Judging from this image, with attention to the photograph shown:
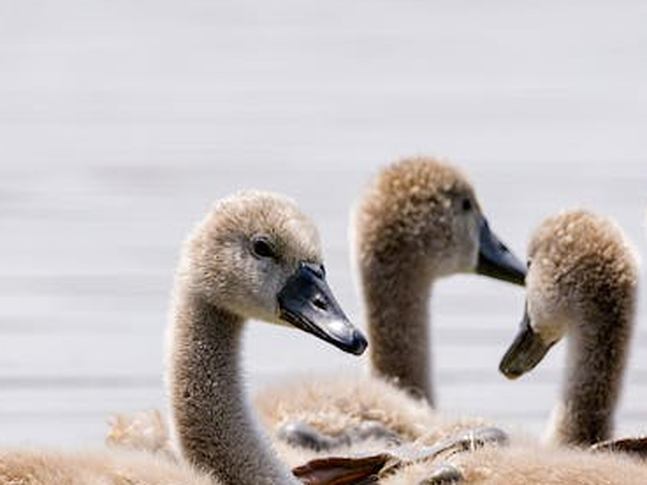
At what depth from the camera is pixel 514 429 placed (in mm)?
13161

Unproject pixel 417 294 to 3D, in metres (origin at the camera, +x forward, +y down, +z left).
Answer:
(15.13, 0.24, -0.44)

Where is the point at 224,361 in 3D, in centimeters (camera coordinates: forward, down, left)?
(1191, 44, 37)

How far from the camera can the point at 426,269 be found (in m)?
15.2

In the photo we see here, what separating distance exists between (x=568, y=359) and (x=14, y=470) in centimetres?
303

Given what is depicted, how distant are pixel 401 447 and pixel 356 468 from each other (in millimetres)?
319

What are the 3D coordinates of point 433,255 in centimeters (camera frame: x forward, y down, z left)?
(1518, 6, -52)

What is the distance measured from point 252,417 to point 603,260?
76.0 inches

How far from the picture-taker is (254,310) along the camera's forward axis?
11864 millimetres

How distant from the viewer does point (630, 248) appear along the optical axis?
13.3m

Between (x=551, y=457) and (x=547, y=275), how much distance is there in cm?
202

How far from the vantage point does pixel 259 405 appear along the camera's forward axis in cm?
1384

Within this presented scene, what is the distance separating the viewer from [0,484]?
11.0 metres

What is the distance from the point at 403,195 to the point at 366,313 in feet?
1.90

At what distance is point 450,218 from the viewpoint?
15219 millimetres

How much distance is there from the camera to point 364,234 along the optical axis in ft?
49.8

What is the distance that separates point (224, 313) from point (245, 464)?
0.59 metres

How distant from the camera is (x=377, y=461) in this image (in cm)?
1248
